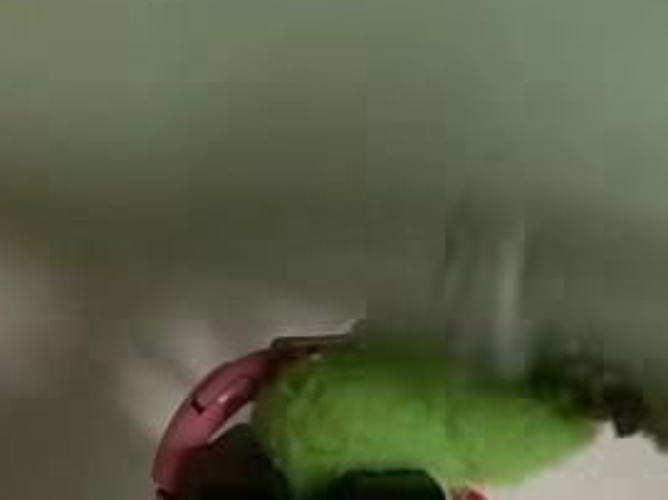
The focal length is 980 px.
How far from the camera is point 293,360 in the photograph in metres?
0.08

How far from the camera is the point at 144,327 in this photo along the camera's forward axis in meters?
0.11

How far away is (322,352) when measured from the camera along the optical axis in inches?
3.02

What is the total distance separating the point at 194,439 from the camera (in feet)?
0.26

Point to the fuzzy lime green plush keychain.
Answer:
[419, 419]

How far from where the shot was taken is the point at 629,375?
0.08m

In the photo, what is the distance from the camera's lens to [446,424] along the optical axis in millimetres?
78

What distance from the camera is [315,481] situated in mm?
74

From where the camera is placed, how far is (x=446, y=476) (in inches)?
3.07
